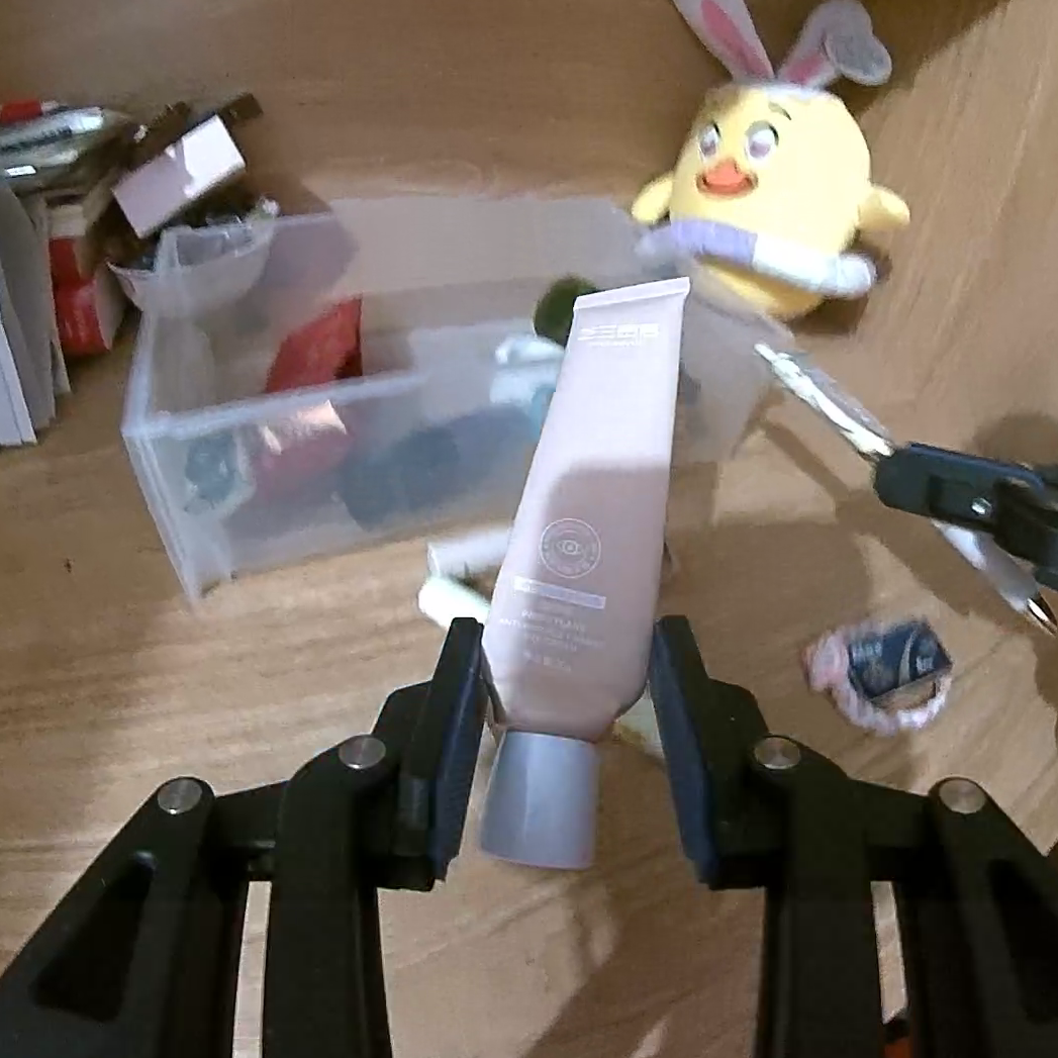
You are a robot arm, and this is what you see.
### Could you estimate how far the pink tube at (591, 513) is from the camera? Answer in cm. Return JSON.
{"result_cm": 13.2}

### What does the pink tube at (591, 513) measure across? Answer in cm. Return JSON.
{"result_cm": 3.2}

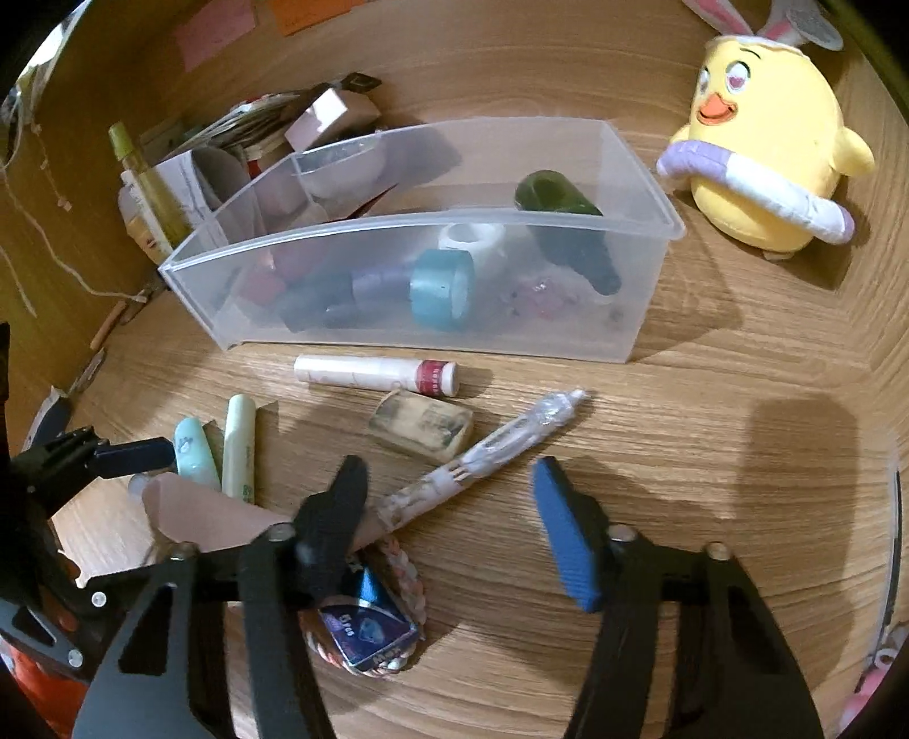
### Could you estimate how far the wrapped pen at (489, 449) is from the camera? Answer in cm. Return JSON.
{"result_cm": 12.3}

### What does the red cap at (437, 378) measure across? Answer in cm. Return JSON.
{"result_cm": 1.8}

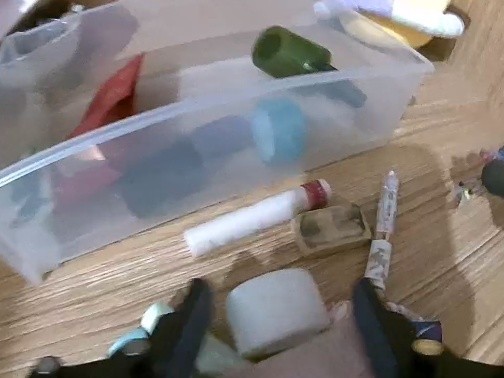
### Could you estimate how far the green bottle at (289, 54) is from the camera? Answer in cm. Return JSON.
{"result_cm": 22.4}

### What does the white roll at (278, 316) measure across? Answer in cm. Return JSON.
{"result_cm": 3.9}

